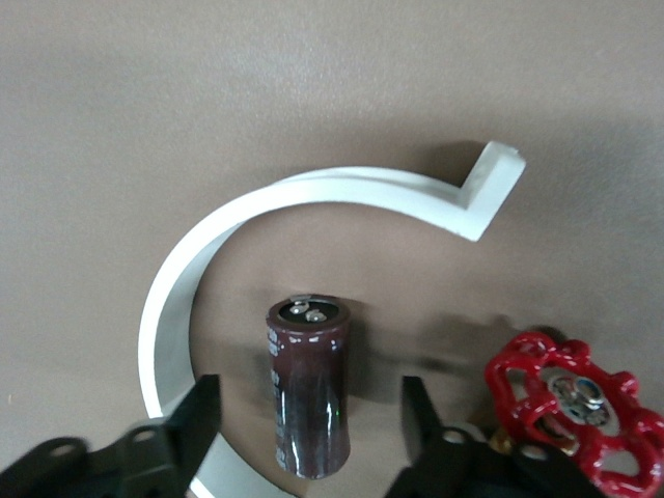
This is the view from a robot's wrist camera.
The z-distance from the camera to point (253,64) is 13.8 centimeters.
Point (602,228) and point (18,384) are 27.0 centimeters apart.
From the lens, point (120,214) is about 16.4 centimeters away.
Looking through the camera, point (374,316) is about 15.5 centimeters away.
The vector from point (446,48) to point (374,316) has a length of 9.6 centimeters.
The camera sees point (18,384) at a depth of 20.3 centimeters.
Point (602,228) appears at a camera distance of 13.1 centimeters.
Point (120,214) and point (453,59) sit about 13.8 centimeters from each other.
